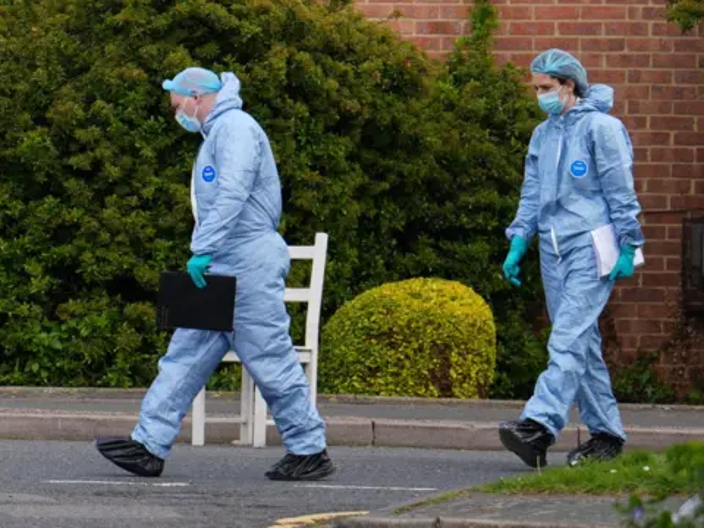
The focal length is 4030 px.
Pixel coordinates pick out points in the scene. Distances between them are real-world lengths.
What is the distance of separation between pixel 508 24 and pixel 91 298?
13.9ft

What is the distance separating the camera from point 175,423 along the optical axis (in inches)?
677

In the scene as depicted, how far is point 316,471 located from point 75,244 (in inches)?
337

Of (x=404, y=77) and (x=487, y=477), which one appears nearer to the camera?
(x=487, y=477)

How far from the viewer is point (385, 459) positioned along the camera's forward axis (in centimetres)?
1962

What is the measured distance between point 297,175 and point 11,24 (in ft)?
7.86

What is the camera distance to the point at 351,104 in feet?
85.0

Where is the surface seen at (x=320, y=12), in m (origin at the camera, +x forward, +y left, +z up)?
(26.31, 0.21, 1.64)

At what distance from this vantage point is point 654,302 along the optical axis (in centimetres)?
2857

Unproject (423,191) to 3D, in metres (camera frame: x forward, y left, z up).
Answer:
(27.55, -0.49, 0.50)

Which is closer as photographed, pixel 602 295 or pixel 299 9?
pixel 602 295

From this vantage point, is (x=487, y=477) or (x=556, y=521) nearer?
(x=556, y=521)

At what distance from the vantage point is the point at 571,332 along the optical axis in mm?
17591

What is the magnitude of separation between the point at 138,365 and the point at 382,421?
14.9ft

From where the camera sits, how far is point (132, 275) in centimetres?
2588

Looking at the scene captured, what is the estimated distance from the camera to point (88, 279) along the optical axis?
2585 cm

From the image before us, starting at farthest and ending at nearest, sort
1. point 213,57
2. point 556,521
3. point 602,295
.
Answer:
point 213,57 → point 602,295 → point 556,521

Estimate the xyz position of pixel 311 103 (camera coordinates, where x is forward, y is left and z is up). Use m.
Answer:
(26.27, 0.26, 1.05)

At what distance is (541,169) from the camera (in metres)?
18.2

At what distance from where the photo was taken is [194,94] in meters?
17.4

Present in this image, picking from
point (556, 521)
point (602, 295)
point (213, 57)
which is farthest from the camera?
point (213, 57)

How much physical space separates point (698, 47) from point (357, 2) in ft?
8.04

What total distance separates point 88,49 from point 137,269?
1618 millimetres
